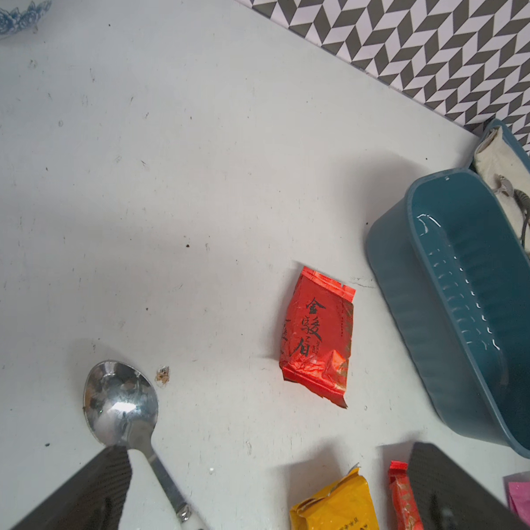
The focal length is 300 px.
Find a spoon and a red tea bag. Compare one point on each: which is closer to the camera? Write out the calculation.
Spoon: pixel (121, 402), depth ≈ 16.1 cm
Red tea bag: pixel (319, 317), depth ≈ 23.1 cm
Compare the depths: 16.1 < 23.1
Answer: spoon
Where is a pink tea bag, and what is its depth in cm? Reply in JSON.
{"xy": [528, 501], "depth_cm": 30.1}
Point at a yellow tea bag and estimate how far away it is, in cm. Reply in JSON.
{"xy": [339, 509], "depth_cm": 19.3}
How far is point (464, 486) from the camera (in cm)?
6.6
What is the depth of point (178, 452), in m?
0.182
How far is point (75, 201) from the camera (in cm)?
19.8
